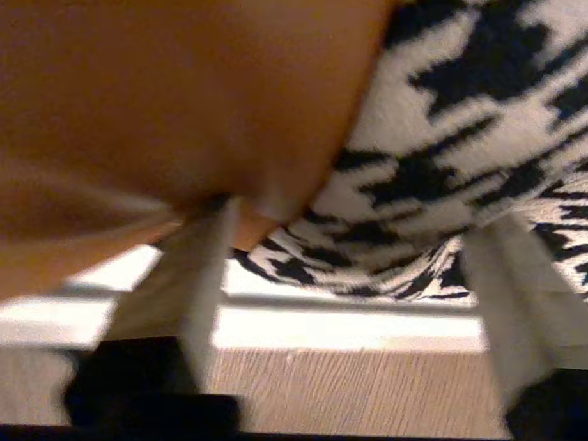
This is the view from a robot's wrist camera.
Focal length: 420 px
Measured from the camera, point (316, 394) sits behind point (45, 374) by six centimetres.
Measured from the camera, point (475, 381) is thirty-four centimetres away.
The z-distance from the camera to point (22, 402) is twenty-five centimetres.
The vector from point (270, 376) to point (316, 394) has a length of four centimetres.
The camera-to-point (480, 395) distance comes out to thirty-five centimetres.
